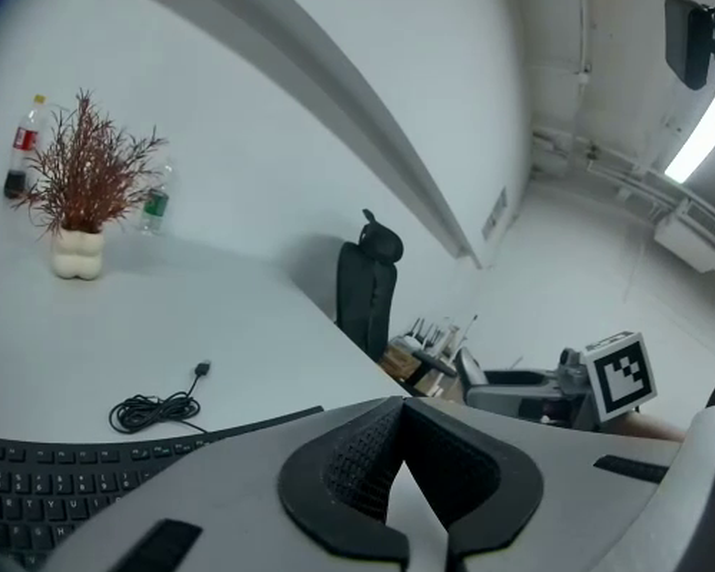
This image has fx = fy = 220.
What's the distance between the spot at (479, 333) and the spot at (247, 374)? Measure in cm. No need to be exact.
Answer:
approx. 272cm
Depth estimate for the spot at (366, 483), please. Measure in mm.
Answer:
approx. 69mm
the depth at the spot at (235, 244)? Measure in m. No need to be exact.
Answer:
approx. 0.75m
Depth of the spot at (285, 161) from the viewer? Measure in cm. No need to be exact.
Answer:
approx. 71cm
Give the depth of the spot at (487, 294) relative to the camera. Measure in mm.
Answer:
approx. 2422mm
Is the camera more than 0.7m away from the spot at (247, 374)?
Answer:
no
